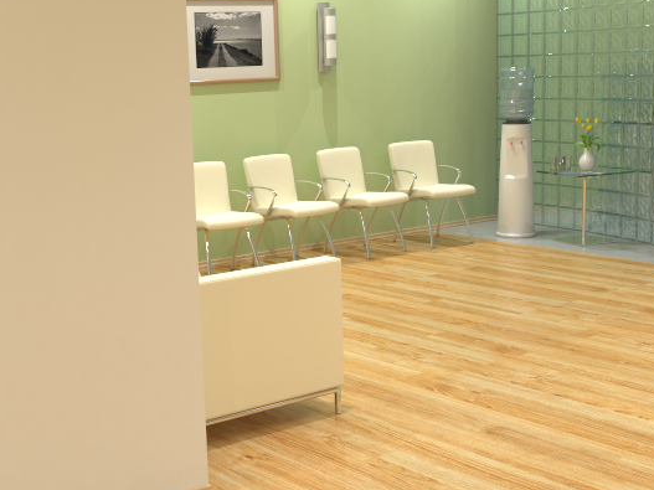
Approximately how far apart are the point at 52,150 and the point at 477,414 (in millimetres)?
2463

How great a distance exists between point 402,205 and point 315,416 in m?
4.87

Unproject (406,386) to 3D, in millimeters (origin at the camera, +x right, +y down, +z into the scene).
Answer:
(397, 714, 5593)

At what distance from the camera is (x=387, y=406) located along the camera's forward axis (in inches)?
208

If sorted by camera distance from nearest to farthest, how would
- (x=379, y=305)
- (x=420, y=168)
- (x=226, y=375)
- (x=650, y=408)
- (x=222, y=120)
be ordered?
(x=226, y=375)
(x=650, y=408)
(x=379, y=305)
(x=222, y=120)
(x=420, y=168)

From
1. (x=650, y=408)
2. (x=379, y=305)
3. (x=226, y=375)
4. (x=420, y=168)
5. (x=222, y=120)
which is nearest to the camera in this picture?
(x=226, y=375)

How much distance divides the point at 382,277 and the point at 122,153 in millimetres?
4779

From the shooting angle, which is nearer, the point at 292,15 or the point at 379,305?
the point at 379,305

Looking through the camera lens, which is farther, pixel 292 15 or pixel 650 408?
pixel 292 15

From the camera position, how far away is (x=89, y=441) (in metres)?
3.83

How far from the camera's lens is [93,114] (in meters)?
3.70

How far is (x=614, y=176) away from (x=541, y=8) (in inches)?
69.4

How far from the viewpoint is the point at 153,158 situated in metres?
3.87

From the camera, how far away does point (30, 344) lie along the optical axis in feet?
12.0

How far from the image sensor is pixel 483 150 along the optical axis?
35.9 ft

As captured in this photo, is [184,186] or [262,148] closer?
[184,186]

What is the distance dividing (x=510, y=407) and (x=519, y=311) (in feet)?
6.54

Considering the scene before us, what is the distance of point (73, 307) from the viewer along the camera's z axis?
3734mm

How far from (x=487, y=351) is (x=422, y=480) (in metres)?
1.98

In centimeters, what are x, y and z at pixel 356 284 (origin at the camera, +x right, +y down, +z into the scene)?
(22, 29, 815)

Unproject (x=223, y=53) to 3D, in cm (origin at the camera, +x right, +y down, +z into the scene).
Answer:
(-84, -155, 889)

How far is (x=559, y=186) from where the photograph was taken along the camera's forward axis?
1047cm

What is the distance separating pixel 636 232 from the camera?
9687mm
